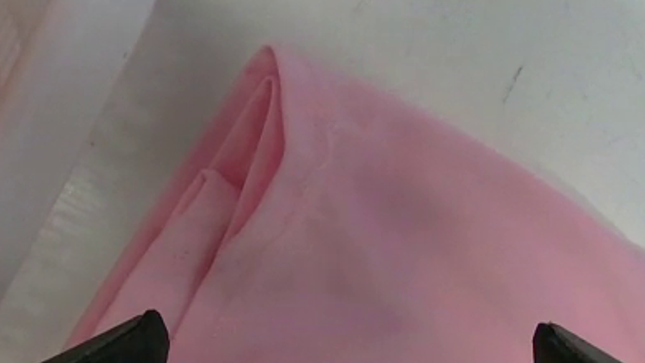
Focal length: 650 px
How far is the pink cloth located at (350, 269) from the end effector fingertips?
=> 4.0 inches
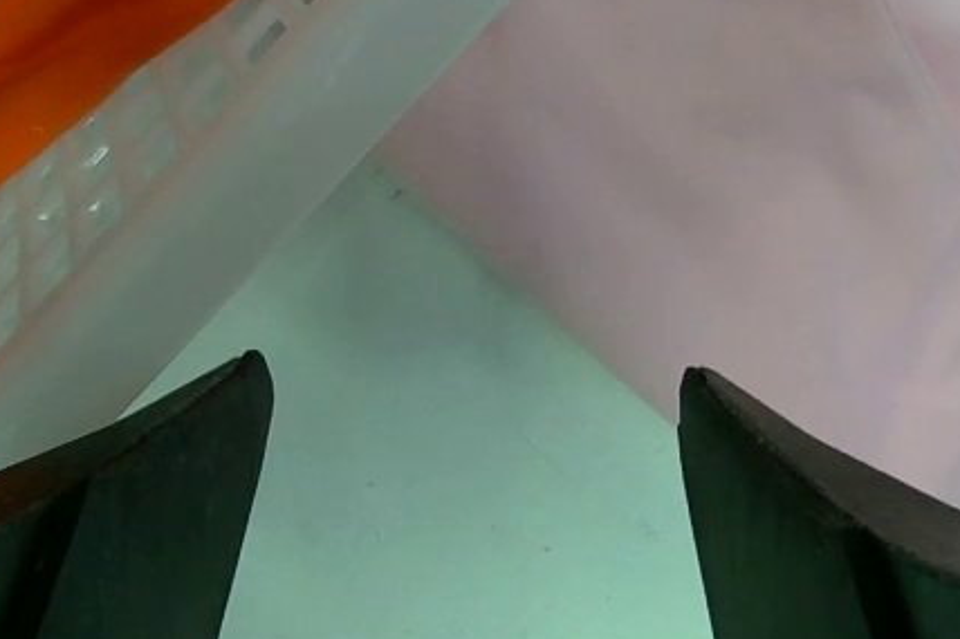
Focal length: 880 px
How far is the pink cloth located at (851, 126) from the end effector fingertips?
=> 6.1 inches
